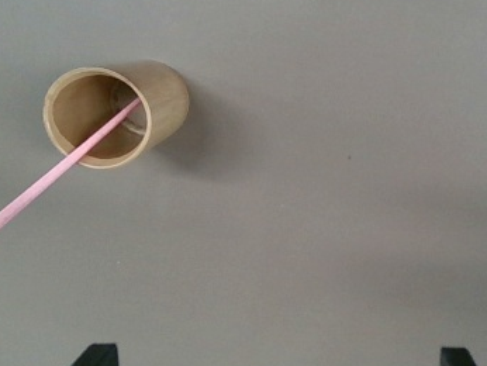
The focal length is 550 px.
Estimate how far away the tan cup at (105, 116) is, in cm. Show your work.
True size ≈ 13.1 cm
Opposite edges: (45, 123), (188, 107)
Size in the image = √((188 - 45)² + (123 - 107)²) = 144 px
Distance from the camera = focal length × true size / size in the image = 550 × 13.1 / 144 = 50.0 cm
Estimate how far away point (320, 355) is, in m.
0.612
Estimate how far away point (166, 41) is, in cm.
53.4
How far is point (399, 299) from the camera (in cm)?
59.6
